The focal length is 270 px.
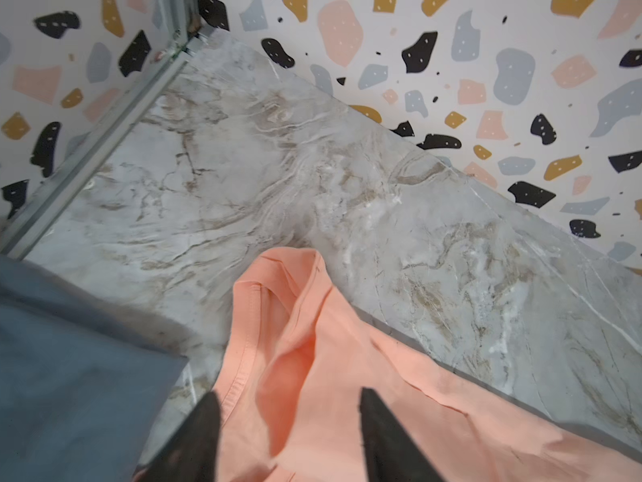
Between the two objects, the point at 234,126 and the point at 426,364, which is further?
the point at 234,126

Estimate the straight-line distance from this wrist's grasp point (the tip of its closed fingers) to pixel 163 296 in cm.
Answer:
18.9

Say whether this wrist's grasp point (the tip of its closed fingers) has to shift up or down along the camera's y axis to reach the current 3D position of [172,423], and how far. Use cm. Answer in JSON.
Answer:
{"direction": "down", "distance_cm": 8.2}

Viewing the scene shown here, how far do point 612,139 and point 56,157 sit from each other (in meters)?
0.61

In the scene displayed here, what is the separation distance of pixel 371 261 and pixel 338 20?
0.26 m

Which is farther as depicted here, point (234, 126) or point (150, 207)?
point (234, 126)

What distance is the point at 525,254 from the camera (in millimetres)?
386

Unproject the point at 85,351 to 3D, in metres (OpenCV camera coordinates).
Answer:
(-0.167, 0.073, 0.171)

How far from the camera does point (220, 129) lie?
0.984ft

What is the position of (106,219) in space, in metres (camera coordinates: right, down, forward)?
(-0.200, -0.019, 0.231)

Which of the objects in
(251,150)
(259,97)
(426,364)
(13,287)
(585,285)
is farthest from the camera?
(585,285)

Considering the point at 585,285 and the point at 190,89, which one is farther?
the point at 585,285

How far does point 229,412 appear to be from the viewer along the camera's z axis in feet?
0.68

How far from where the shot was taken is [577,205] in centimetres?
41.8

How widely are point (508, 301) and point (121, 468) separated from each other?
412 mm

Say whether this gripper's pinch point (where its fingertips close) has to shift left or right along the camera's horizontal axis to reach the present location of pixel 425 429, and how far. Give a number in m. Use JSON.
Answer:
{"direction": "right", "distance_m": 0.106}

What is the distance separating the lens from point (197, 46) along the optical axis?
13.26 inches

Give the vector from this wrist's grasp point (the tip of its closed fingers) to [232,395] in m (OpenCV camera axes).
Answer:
(-0.062, 0.064, 0.118)

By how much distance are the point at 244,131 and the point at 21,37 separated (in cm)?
19.2

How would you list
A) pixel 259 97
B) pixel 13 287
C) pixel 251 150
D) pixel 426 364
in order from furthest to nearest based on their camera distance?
1. pixel 259 97
2. pixel 251 150
3. pixel 426 364
4. pixel 13 287

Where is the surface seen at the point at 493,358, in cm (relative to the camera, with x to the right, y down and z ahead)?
(18.7, 12.2, 31.7)

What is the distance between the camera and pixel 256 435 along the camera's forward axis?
0.20 m

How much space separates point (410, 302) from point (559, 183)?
270 millimetres

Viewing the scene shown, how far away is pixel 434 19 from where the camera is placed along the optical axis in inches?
11.60

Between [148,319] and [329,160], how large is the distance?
0.822 feet

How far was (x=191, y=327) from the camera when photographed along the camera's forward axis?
0.23 meters

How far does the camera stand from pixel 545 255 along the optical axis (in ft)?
1.30
